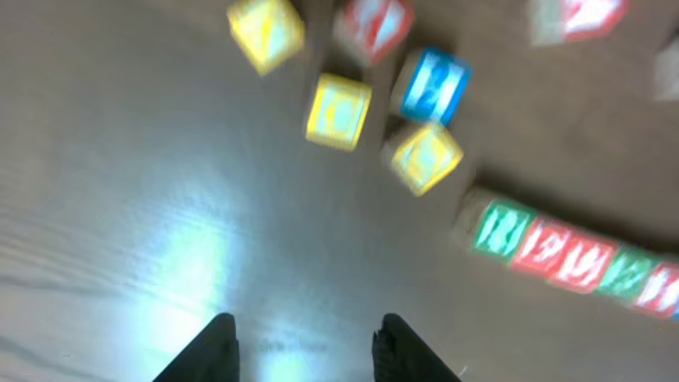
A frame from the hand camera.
To make more packing room between the gripper and the red-bordered cube seen at (x=589, y=251), which direction should the red-bordered cube seen at (x=589, y=251) be pushed, as seen from the camera, right or left?
right

If I stand where the camera is, which way do I move my hand to go from the block seen at (x=341, y=104) to the red-bordered cube seen at (x=589, y=251), left or right?
right

If the robot collected items in top-down order as shown in the photo, which of the red-bordered cube seen at (x=589, y=251) or the block seen at (x=341, y=104) would be collected later?
the red-bordered cube

